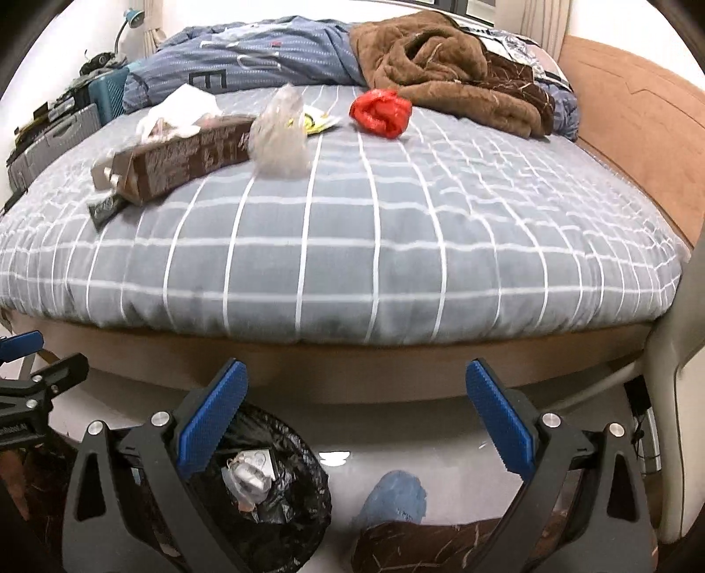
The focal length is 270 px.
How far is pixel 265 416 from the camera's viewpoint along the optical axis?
13.03 inches

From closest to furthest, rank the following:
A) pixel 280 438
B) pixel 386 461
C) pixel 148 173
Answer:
pixel 148 173 → pixel 280 438 → pixel 386 461

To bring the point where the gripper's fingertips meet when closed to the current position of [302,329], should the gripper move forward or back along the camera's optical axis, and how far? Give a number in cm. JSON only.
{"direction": "forward", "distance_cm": 4.7}

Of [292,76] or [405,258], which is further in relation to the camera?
[292,76]

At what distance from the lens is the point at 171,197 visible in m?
0.186

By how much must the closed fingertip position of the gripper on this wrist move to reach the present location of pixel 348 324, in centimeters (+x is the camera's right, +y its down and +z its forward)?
(-0.8, -1.2, 5.1)

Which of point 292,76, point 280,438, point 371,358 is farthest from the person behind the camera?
point 292,76

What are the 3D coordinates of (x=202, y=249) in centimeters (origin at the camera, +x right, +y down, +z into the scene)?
(-10.8, -2.6, 16.4)

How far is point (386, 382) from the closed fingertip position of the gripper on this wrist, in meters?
0.184

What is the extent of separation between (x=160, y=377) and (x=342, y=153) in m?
0.385

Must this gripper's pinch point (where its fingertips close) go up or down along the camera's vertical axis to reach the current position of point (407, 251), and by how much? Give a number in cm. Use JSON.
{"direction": "up", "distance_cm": 6.1}

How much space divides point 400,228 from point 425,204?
4.0 centimetres

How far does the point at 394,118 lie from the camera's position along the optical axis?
30.1 centimetres

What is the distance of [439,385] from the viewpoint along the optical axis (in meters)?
0.317

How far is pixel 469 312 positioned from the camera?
0.187 m

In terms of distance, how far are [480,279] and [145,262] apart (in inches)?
9.93

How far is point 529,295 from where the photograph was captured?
188 millimetres

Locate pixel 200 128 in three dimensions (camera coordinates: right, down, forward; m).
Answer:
(-0.143, -0.144, 0.183)

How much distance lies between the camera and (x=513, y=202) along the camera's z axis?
24.8 centimetres

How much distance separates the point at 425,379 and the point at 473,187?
0.720 feet

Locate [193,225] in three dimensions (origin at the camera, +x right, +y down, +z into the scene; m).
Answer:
(-0.123, -0.046, 0.170)

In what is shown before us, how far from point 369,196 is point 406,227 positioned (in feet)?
0.126

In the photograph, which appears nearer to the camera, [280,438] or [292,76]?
[280,438]

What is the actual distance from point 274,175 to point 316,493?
1.177 ft

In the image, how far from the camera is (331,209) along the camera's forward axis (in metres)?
0.188

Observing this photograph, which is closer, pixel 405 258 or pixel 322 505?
pixel 405 258

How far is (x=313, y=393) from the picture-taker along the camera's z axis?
31.7cm
